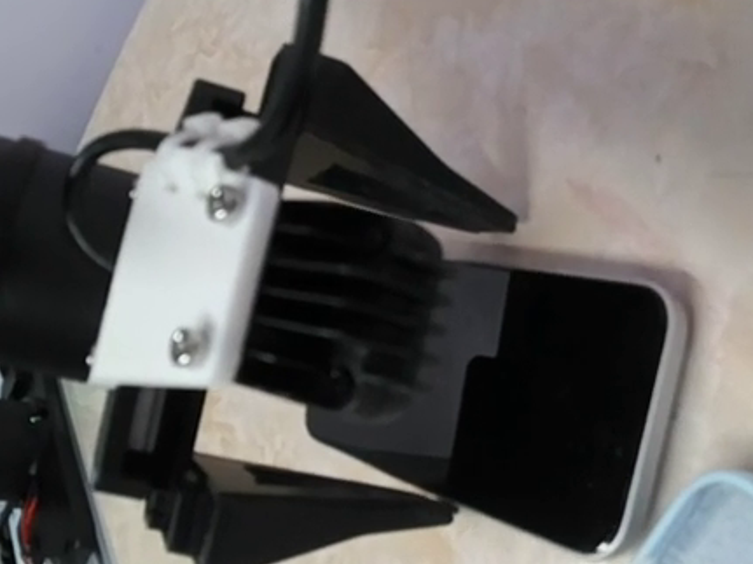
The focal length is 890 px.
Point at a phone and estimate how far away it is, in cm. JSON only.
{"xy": [537, 428], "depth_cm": 23.5}
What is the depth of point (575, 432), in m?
0.226
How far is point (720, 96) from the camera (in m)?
0.225
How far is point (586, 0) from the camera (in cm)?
26.7
